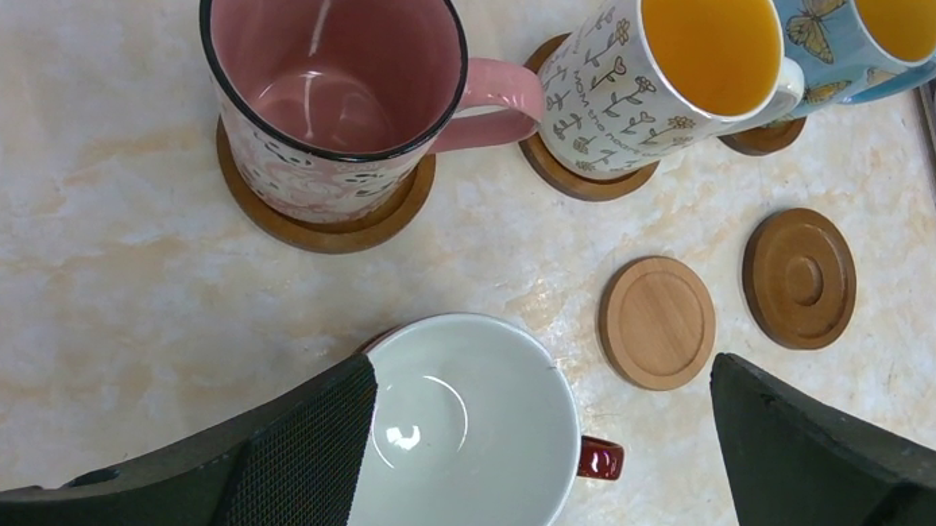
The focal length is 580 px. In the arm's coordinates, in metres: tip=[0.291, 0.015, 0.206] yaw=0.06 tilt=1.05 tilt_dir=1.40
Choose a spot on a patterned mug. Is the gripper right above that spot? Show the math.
Patterned mug: at (641, 77)
Spot straight below the gripper: (418, 372)
Gap right in the picture ≈ 0.077 m
Gap up in the picture ≈ 0.131 m
Picture right, in the arm's axes = (cos(yaw), sin(yaw)) = (cos(0.06), sin(0.06)) = (0.998, 0.060)
Picture up, in the arm's axes = (-sin(yaw), cos(yaw)) = (-0.060, 0.998)
Move = gap right · picture right + gap up · picture up = 0.077 · (0.998, 0.060) + 0.131 · (-0.060, 0.998) = (0.069, 0.135) m
Target = tip + move = (0.291, 0.015) + (0.069, 0.135) = (0.360, 0.150) m
Distance to move = √(0.069² + 0.135²) = 0.152 m
Lined up (within 0.02 m)? 0.152 ≥ 0.02, so no
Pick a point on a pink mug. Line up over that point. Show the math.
Pink mug: at (348, 74)
Spot straight below the gripper: (418, 372)
Gap right in the picture ≈ -0.043 m
Gap up in the picture ≈ 0.151 m
Picture right, in the arm's axes = (cos(yaw), sin(yaw)) = (cos(0.06), sin(0.06)) = (0.998, 0.060)
Picture up, in the arm's axes = (-sin(yaw), cos(yaw)) = (-0.060, 0.998)
Move = gap right · picture right + gap up · picture up = -0.043 · (0.998, 0.060) + 0.151 · (-0.060, 0.998) = (-0.052, 0.148) m
Target = tip + move = (0.291, 0.015) + (-0.052, 0.148) = (0.239, 0.163) m
Distance to move = √((-0.052)² + 0.148²) = 0.157 m
Lined up to begin with (within 0.02 m)? 0.157 ≥ 0.02, so no
